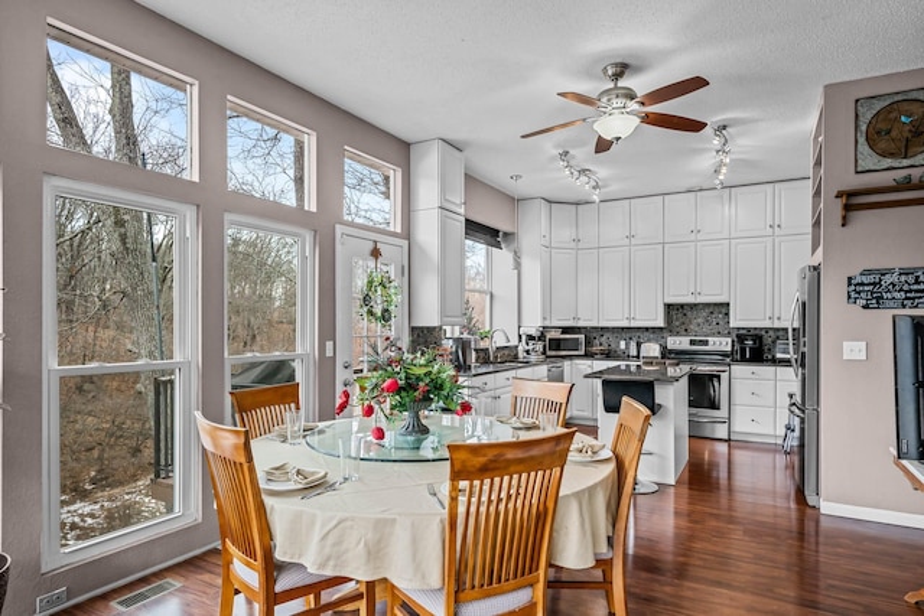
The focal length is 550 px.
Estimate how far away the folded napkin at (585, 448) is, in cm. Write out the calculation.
Endpoints: (571, 447), (604, 448)
Real size ≈ 13.6 cm
Apparent size = √((604 - 571)² + (448 - 447)²) = 33 px
Depth = focal length × real size / apparent size = 550 × 13.6 / 33 = 226.7 cm
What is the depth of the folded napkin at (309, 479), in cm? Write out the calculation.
Endpoints: (290, 476), (326, 479)
Real size ≈ 12.2 cm
Apparent size = √((326 - 290)² + (479 - 476)²) = 36 px
Depth = focal length × real size / apparent size = 550 × 12.2 / 36 = 186.4 cm
